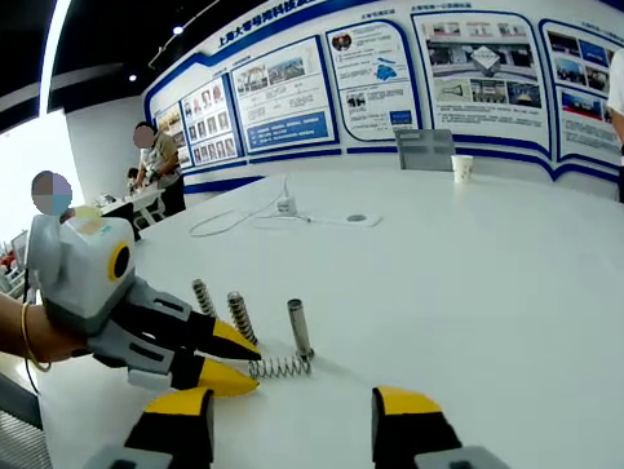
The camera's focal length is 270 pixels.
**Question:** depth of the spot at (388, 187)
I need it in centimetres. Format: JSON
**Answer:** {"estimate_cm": 74.9}

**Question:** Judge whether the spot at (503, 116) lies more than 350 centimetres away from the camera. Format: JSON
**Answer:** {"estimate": false}

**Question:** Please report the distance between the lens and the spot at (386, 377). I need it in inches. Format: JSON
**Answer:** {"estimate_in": 7.3}

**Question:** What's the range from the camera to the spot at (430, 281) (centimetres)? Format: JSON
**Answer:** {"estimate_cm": 30.0}

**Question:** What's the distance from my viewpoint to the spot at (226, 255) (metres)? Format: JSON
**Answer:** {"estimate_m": 0.464}

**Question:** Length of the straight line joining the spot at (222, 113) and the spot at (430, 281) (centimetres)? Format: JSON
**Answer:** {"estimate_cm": 328.3}

